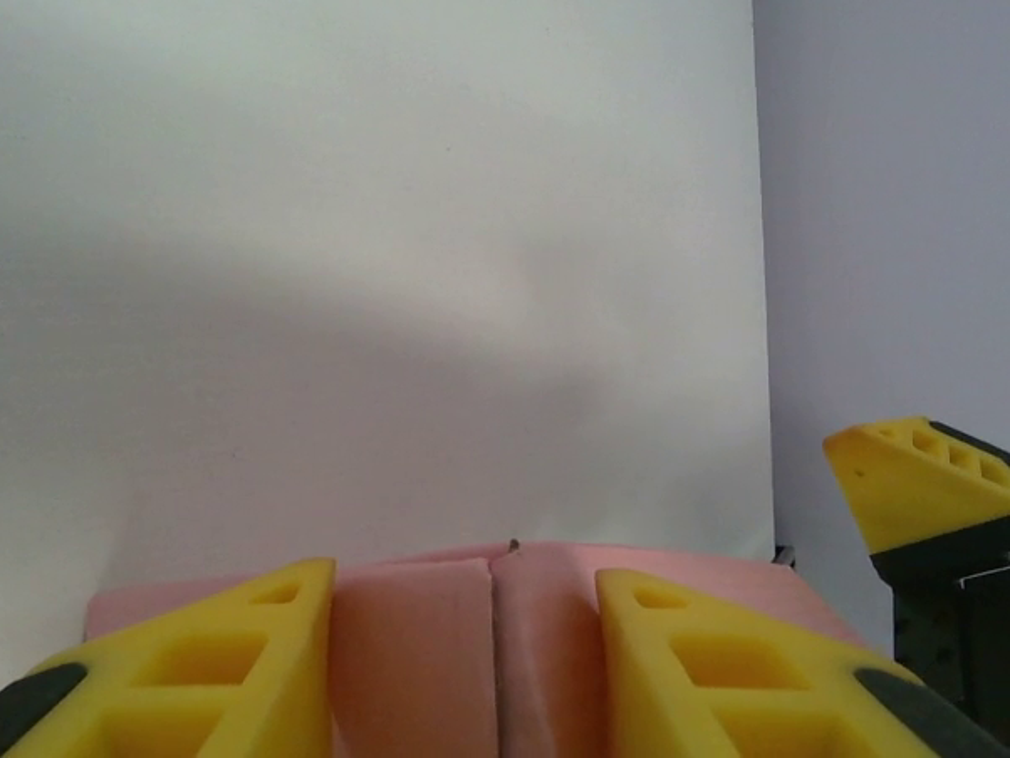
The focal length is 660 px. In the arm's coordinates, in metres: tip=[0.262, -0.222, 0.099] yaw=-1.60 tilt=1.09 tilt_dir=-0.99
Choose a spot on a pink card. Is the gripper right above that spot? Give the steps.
Pink card: at (423, 616)
Where the gripper would land: (480, 599)
Offset right in the picture: about -0.014 m
Offset up in the picture: about 0.002 m
Picture right, in the arm's axes = (cos(yaw), sin(yaw)) = (cos(-1.60), sin(-1.60)) = (-0.029, -1.000)
Picture up, in the arm's axes = (-sin(yaw), cos(yaw)) = (1.000, -0.029)
Move = offset right * picture right + offset up * picture up = -0.014 * (-0.029, -1.000) + 0.002 * (1.000, -0.029) = (0.002, 0.014) m
New position = tip + move = (0.262, -0.222) + (0.002, 0.014) = (0.264, -0.208) m
Distance to move = sqrt(0.002^2 + 0.014^2) = 0.014 m
Lined up (within 0.02 m)? 0.014 < 0.02, so yes
